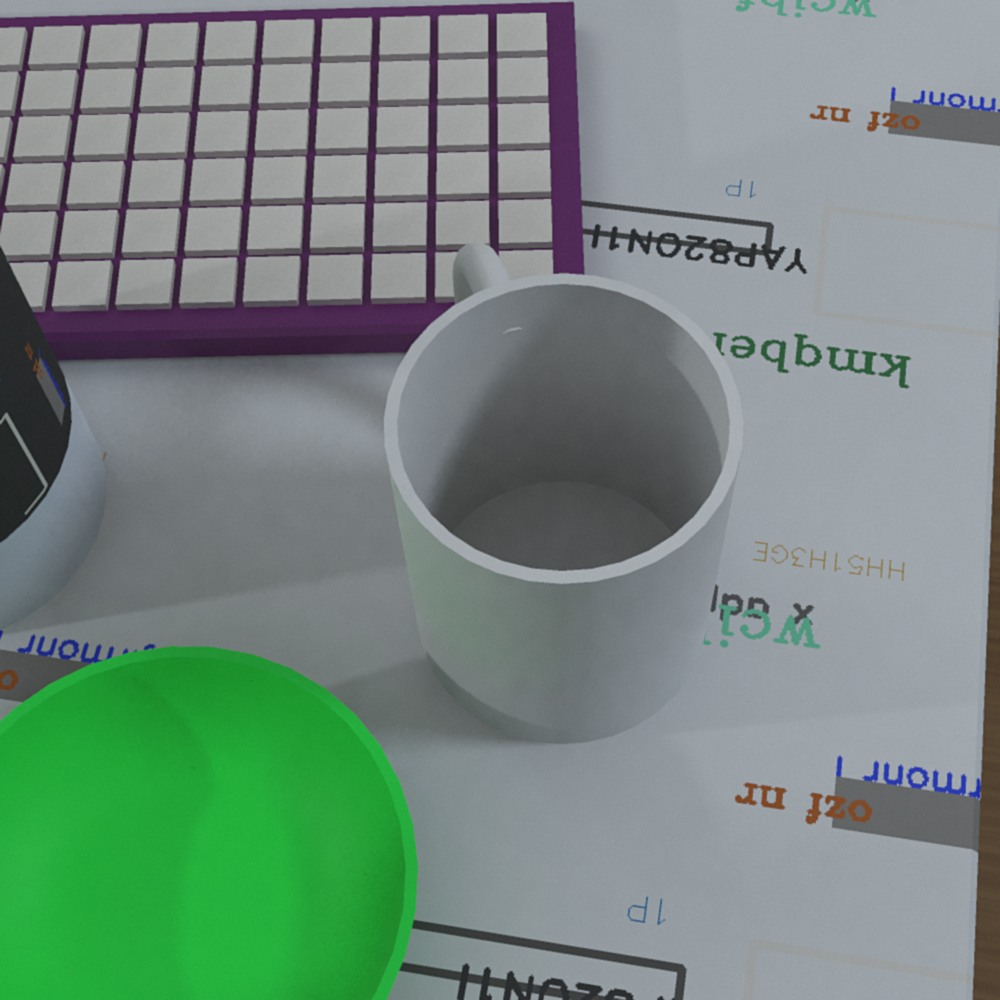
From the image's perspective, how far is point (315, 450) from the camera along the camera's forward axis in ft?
1.605

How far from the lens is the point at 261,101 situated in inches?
20.87

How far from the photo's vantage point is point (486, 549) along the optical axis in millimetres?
468

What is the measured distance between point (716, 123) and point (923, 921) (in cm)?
26.2

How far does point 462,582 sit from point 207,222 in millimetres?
189

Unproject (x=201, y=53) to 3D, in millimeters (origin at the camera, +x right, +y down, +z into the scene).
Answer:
(-97, -146, 544)

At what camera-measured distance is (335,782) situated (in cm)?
42.6

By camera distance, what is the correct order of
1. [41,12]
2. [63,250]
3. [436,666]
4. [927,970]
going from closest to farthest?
[927,970], [436,666], [63,250], [41,12]

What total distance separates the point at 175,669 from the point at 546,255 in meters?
0.167

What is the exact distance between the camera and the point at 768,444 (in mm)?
486

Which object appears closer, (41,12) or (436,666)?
(436,666)

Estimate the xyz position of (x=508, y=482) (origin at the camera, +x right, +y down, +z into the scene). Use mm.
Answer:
(2, -5, 472)

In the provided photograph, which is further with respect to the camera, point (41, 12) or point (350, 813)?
point (41, 12)

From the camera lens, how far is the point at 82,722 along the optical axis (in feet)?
1.414

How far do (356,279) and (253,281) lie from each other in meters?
0.031

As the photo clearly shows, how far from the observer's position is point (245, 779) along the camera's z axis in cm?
43.7

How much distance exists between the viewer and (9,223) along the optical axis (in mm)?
511

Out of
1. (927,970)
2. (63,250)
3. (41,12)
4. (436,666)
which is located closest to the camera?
(927,970)

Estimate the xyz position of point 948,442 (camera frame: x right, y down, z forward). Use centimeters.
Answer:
(13.0, -1.7, 48.4)

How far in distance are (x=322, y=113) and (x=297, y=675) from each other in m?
0.196

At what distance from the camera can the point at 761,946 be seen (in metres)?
0.418

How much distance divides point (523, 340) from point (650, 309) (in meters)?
0.037

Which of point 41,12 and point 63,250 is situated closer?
point 63,250
